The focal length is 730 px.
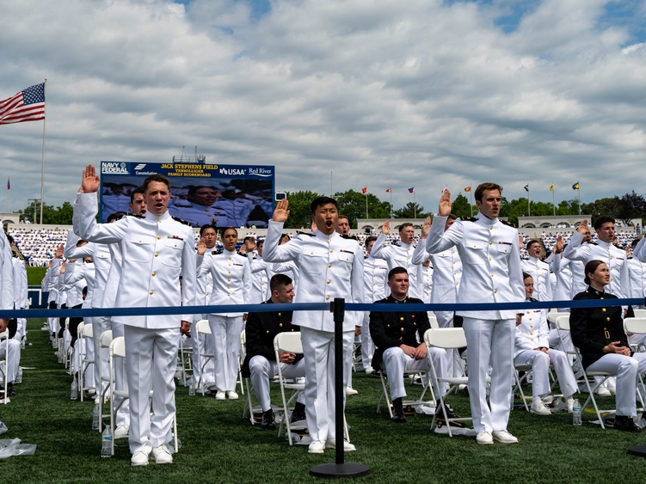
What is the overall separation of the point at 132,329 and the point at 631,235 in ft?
208

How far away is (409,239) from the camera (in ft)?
41.0

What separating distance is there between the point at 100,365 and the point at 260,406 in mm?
1990

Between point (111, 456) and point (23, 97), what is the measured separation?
98.6ft

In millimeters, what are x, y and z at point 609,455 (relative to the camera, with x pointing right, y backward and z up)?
(2234, -5820, -1668)

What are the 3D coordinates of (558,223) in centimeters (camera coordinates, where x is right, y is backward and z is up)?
(2568, -8100, 197)

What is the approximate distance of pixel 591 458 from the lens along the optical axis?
569 centimetres

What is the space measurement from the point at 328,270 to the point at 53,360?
9960 millimetres

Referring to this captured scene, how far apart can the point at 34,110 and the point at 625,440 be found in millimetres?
30731

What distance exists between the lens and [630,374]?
697cm

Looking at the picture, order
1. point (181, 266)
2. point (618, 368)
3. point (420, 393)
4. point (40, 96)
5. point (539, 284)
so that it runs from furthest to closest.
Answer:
point (40, 96) > point (539, 284) > point (420, 393) > point (618, 368) > point (181, 266)

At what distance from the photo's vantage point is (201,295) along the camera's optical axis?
1251cm

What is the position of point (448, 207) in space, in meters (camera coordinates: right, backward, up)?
(1.06, -6.23, 0.29)

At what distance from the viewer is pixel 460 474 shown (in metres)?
5.15

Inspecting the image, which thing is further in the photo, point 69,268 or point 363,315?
point 69,268

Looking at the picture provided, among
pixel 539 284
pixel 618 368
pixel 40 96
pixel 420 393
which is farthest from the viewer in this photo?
pixel 40 96

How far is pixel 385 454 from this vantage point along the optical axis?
582 centimetres

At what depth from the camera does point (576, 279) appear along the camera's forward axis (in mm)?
12936

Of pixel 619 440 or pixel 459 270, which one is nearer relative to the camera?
pixel 619 440

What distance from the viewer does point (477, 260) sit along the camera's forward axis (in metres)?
6.62

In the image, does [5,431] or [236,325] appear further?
[236,325]

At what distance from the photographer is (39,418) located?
7644mm

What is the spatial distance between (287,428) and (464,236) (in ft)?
7.65
